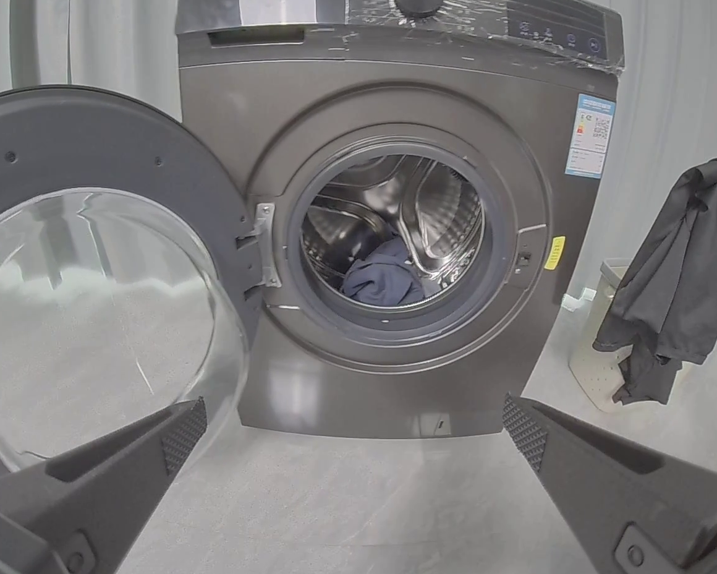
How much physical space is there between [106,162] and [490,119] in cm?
41.3

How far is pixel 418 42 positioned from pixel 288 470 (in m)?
0.756

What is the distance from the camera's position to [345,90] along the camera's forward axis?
32.3cm

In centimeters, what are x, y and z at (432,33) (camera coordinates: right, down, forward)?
(8.6, -27.6, 28.2)

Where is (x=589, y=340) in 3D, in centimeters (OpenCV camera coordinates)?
(63.9, 16.5, 78.4)

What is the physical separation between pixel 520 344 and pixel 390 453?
35.6 centimetres

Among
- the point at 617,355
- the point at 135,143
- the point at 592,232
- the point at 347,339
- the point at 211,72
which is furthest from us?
the point at 592,232

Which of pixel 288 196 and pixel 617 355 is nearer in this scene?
pixel 288 196

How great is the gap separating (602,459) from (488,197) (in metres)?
0.391

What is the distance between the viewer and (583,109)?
12.74 inches

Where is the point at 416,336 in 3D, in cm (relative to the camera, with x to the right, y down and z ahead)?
(9.6, 8.2, 53.0)

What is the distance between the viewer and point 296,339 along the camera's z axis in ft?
1.761

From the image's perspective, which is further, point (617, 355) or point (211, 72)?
point (617, 355)

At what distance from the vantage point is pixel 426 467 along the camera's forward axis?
633mm

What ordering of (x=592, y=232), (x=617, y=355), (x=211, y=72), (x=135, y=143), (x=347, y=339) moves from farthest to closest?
(x=592, y=232) > (x=617, y=355) > (x=347, y=339) > (x=211, y=72) > (x=135, y=143)

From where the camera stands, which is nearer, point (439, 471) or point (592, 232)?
point (439, 471)

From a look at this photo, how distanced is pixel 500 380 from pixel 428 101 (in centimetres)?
50.8

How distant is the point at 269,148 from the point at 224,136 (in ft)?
0.197

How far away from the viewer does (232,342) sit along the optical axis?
1.050 feet

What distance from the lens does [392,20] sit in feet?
0.892

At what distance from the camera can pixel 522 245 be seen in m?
0.439

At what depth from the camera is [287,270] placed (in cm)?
46.3

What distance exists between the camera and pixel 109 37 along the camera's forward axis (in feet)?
2.118
